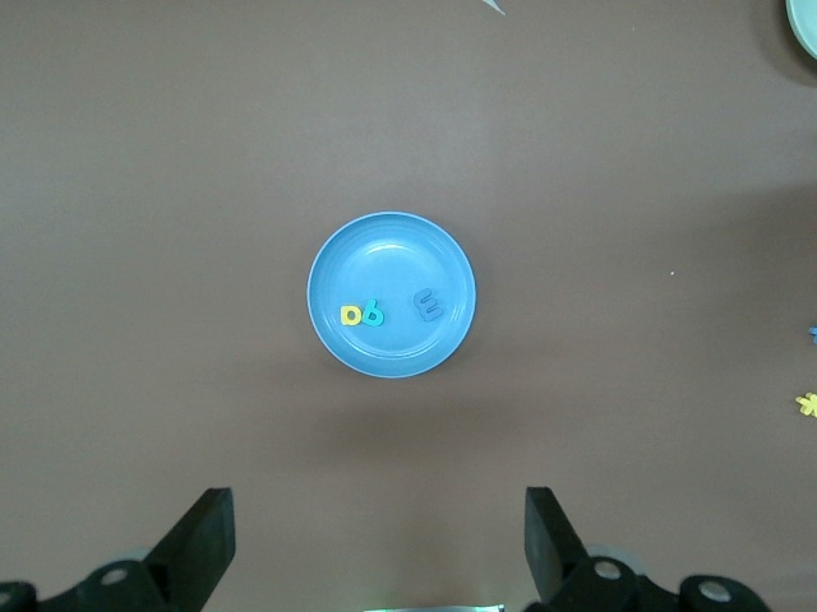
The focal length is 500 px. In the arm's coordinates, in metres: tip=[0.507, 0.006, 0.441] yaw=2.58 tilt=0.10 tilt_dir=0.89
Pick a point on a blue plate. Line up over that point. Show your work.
Blue plate: pixel (389, 290)
Where the gripper would land: (408, 293)
Error right in the picture ≈ -0.023 m
Error up in the picture ≈ 0.004 m
Picture right, in the arm's axes = (cos(yaw), sin(yaw)) = (cos(2.58), sin(2.58)) = (-0.846, 0.533)
Picture up, in the arm's axes = (-sin(yaw), cos(yaw)) = (-0.533, -0.846)
Move = error right * picture right + error up * picture up = -0.023 * (-0.846, 0.533) + 0.004 * (-0.533, -0.846) = (0.017, -0.016) m
Target = tip + move = (0.507, 0.006) + (0.017, -0.016) = (0.524, -0.010) m
Length of the move = sqrt(0.017^2 + (-0.016)^2) = 0.023 m
Lined up to begin with (within 0.02 m)? 0.023 >= 0.02, so no
